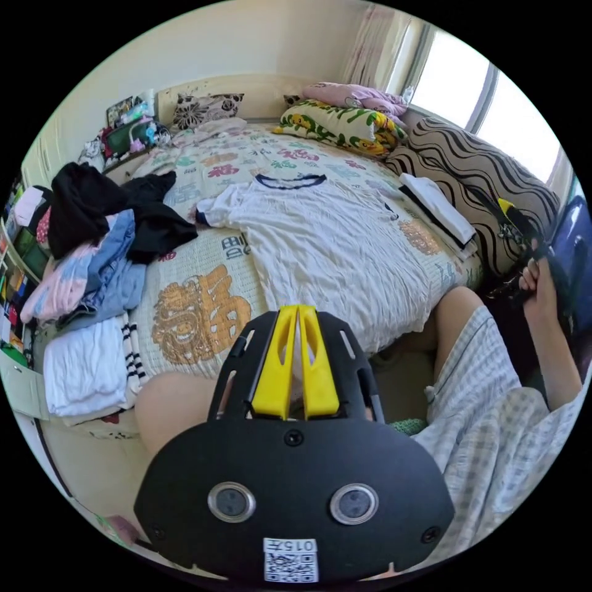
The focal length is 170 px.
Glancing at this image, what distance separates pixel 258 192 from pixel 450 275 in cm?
72.2

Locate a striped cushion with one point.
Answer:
(475,179)

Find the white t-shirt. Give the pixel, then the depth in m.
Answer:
(320, 247), 0.415 m

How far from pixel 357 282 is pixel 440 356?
31.7 centimetres

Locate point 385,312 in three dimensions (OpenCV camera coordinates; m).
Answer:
(0.199, 0.025, 0.369)

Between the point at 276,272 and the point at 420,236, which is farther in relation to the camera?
the point at 420,236

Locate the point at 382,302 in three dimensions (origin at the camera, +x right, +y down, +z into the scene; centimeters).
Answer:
(19.0, 0.3, 37.1)

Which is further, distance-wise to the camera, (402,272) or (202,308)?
(402,272)

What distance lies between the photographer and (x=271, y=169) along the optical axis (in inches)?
23.76

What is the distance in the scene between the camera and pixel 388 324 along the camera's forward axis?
0.374 metres

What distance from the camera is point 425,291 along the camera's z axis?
16.09 inches

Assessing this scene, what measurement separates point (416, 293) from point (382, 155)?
1.303 meters

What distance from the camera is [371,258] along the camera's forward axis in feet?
1.386

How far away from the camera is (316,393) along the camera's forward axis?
0.066 meters

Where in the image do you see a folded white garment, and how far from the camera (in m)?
(439, 207), 0.545 m

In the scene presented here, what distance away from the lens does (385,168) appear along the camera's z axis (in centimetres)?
95.3

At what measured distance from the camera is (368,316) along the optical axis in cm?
35.4

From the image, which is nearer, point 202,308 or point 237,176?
point 202,308

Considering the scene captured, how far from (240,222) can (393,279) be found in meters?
0.428

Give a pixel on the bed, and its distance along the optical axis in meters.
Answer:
(197, 308), 0.312 meters

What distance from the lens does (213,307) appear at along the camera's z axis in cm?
31.8
